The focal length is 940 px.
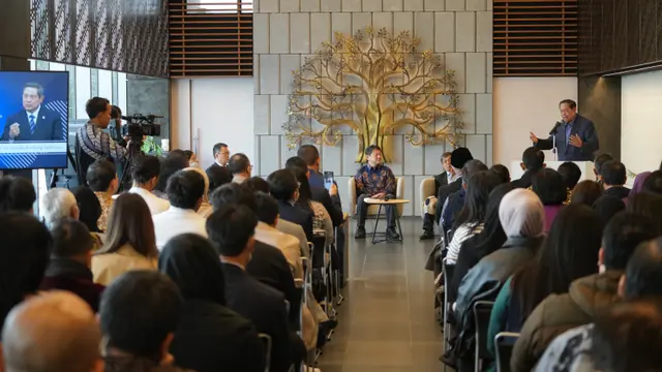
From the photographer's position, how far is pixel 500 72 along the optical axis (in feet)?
48.9

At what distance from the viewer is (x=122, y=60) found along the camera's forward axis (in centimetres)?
1304

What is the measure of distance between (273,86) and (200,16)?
5.68 ft

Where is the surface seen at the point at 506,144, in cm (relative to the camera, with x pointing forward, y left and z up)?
(1498, -278, 67)

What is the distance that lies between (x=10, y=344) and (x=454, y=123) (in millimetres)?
13276

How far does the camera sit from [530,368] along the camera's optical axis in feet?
10.2

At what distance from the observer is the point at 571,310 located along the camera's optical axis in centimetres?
306

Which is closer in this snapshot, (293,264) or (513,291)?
(513,291)

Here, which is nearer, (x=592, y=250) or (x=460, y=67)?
(x=592, y=250)

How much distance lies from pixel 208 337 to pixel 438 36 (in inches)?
486

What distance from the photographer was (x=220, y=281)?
116 inches

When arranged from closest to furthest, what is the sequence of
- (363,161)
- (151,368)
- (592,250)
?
(151,368), (592,250), (363,161)

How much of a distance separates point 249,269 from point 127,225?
726 millimetres

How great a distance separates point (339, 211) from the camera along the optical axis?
834 centimetres

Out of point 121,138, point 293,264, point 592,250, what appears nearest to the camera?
point 592,250

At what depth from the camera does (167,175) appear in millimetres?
7273

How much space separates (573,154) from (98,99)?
220 inches

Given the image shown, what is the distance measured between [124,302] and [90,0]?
10008 millimetres

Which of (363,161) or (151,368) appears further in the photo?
(363,161)

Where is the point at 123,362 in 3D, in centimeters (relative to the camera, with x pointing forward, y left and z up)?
(215, 47, -40)

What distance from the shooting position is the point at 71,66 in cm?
1159

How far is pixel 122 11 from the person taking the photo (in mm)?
13188

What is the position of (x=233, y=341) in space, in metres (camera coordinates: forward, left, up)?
(2.93, 0.30, -0.48)
